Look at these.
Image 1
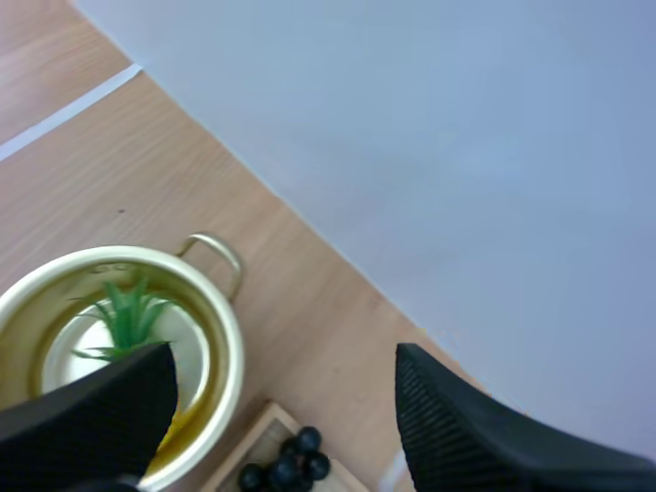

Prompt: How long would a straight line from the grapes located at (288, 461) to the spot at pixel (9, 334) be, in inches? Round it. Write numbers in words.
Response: Eight inches

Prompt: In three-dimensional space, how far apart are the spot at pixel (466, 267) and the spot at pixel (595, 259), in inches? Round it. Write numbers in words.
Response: Four inches

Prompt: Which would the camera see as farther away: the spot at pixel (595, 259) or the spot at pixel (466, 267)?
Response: The spot at pixel (466, 267)

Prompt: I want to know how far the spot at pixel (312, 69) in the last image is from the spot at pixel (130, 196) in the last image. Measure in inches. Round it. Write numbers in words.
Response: Nine inches

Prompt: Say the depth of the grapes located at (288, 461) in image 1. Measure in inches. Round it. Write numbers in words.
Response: Twelve inches

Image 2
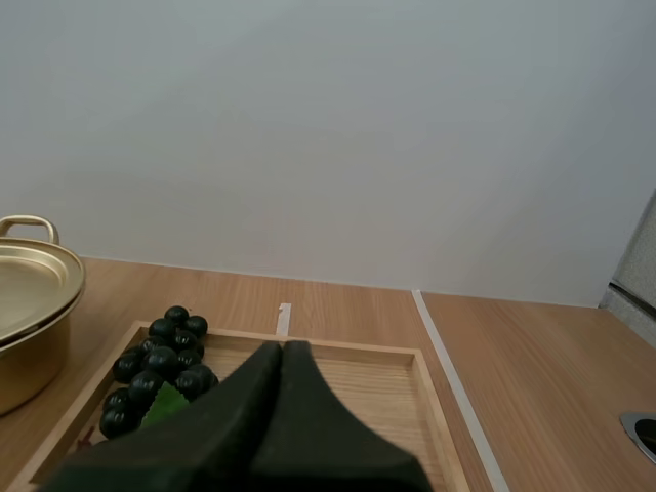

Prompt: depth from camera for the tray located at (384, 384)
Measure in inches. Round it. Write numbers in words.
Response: Thirteen inches

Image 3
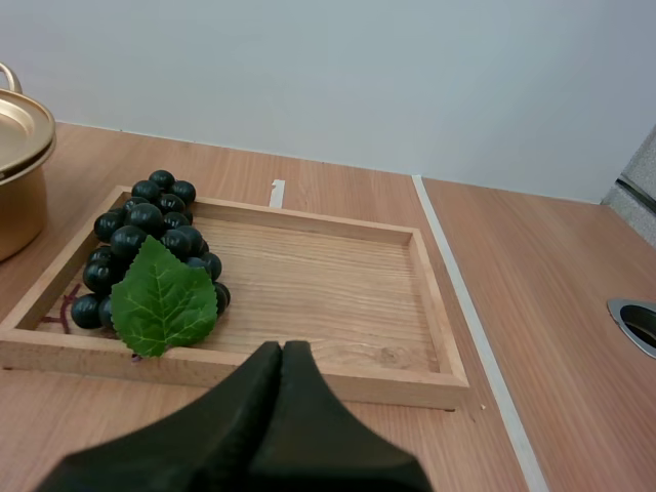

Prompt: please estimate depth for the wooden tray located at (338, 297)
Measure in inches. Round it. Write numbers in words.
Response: Twelve inches

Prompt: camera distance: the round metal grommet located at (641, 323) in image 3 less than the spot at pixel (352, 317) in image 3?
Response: No

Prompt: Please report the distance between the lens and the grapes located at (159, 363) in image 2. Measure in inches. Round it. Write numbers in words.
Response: Ten inches

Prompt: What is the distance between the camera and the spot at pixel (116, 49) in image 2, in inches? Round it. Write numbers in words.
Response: Fifteen inches

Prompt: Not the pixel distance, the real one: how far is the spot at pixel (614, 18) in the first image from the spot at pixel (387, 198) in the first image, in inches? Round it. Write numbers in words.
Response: Seven inches

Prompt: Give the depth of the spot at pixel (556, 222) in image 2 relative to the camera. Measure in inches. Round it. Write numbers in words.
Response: Nineteen inches

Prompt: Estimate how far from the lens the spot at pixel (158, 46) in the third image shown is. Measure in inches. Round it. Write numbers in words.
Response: Sixteen inches

